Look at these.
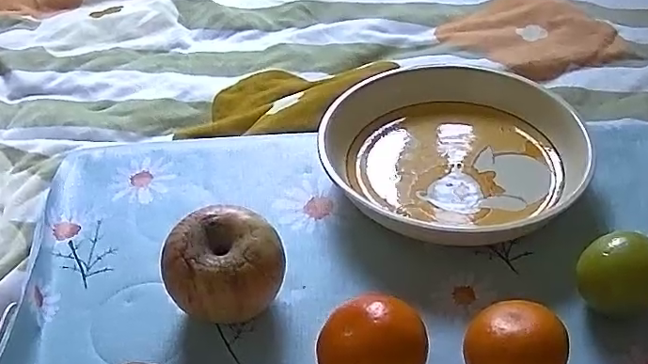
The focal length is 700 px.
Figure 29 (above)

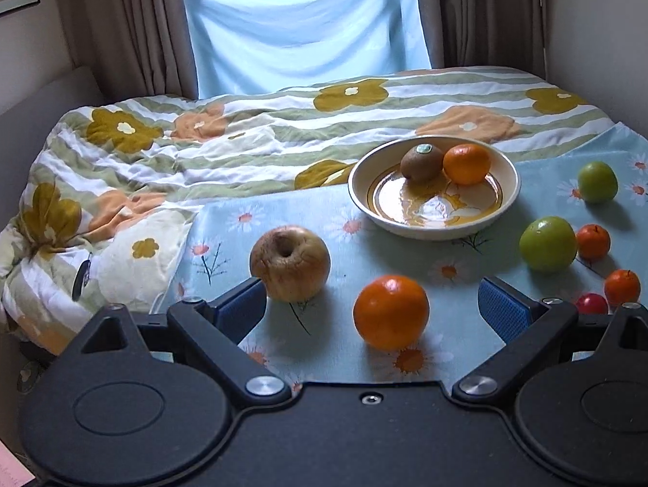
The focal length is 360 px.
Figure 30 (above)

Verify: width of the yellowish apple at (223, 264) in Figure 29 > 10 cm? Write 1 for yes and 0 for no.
0

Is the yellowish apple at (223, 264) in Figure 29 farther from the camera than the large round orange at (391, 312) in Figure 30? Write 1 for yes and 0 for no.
1

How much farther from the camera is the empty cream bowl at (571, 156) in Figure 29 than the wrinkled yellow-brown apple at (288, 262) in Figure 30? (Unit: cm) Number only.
20.1

